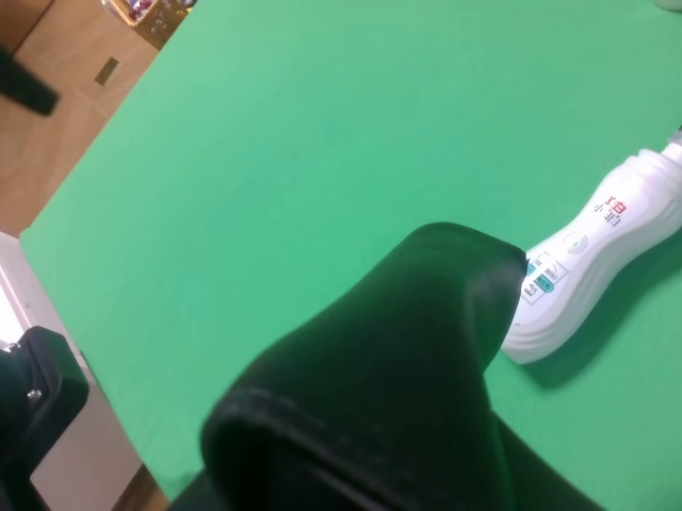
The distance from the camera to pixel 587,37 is 41 cm.
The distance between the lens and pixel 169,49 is 70 cm.
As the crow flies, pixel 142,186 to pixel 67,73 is 226 cm.
